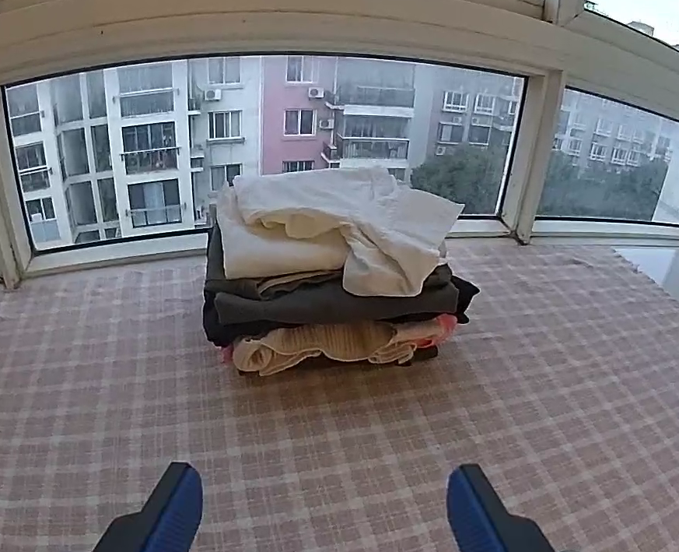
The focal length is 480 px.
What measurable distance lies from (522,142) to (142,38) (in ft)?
2.100

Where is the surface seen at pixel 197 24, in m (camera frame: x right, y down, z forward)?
(-0.181, -0.340, 0.558)

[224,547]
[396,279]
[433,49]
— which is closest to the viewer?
[224,547]

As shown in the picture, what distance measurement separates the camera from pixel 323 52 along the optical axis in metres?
0.647

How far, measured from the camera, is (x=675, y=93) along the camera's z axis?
0.802m

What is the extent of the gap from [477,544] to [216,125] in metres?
0.693

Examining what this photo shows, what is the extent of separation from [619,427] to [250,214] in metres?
0.477

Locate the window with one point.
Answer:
[260, 138]

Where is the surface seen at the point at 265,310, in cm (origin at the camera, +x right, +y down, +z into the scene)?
(-6.9, 3.1, 44.4)

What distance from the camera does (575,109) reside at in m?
0.827

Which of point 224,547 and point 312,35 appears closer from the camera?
point 224,547

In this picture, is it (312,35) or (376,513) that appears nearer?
(376,513)

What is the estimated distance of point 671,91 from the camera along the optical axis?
31.32 inches

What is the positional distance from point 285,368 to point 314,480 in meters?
0.148

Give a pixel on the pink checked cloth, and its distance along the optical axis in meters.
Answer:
(322, 450), 0.422 meters

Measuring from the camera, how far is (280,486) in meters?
0.383

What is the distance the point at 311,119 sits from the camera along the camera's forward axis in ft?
2.369

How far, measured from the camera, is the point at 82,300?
60.0 cm

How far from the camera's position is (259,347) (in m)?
0.458
